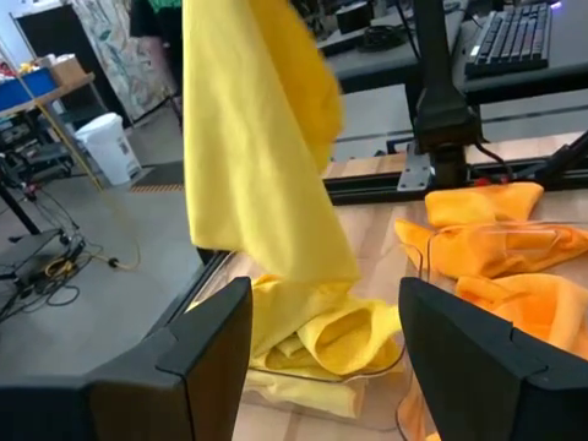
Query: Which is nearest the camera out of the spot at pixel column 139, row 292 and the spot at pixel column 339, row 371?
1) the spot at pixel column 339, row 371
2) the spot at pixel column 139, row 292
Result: 1
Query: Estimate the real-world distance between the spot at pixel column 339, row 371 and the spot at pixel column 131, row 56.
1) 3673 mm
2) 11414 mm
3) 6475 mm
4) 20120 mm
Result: 3
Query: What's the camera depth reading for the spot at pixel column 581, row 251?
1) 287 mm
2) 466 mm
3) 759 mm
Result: 2
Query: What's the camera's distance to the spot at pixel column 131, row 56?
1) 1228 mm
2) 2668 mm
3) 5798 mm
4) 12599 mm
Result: 3
